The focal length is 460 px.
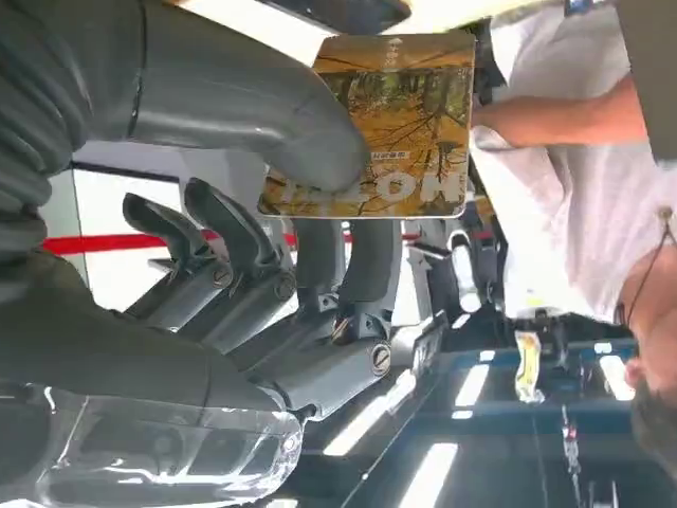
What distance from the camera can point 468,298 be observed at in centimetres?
199.8

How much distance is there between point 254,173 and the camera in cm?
139.7

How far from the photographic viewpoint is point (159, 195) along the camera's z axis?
133.29 inches

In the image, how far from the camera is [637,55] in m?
0.23

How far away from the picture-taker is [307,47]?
0.53 metres

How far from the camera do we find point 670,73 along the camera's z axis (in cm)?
22.1

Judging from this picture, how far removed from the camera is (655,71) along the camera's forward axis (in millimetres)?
224

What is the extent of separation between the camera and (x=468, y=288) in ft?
6.51
